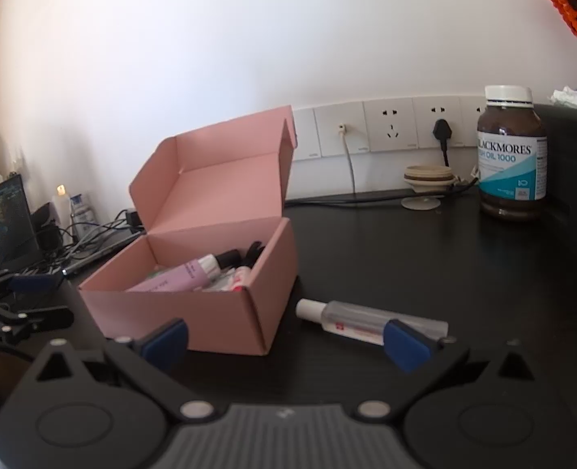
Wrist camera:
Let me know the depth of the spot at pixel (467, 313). It's roughly 18.9 cm from the lens.
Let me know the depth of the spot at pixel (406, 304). It's roughly 21.7 cm from the lens.
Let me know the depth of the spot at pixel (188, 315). It's roughly 19.1 cm from the lens.
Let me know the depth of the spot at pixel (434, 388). It's roughly 6.2 cm from the lens.
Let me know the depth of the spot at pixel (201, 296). It's roughly 18.0 cm from the lens.
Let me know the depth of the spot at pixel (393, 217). It's roughly 38.2 cm from the lens.
